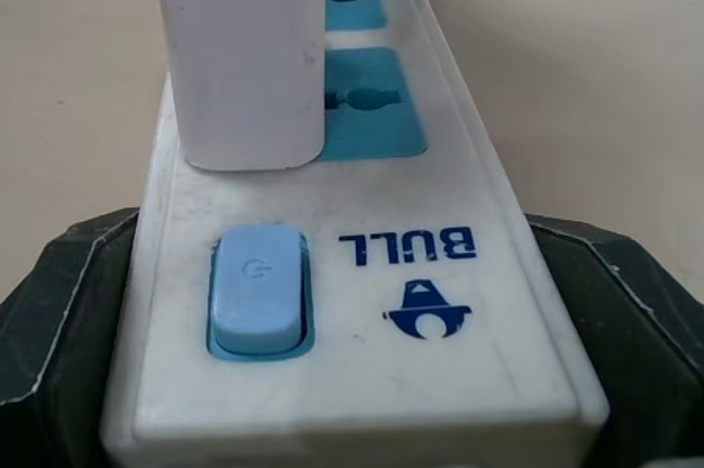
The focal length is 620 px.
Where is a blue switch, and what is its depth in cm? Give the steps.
Location: (256, 304)
Edges: (213, 290), (302, 290)
Apparent size = 302 - 213 = 89 px
Real size ~ 1.0 cm
Distance = focal length * real size / apparent size = 620 * 1.0 / 89 = 7.0 cm
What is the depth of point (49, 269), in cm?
7.2
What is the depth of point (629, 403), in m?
0.065
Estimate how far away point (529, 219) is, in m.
0.091
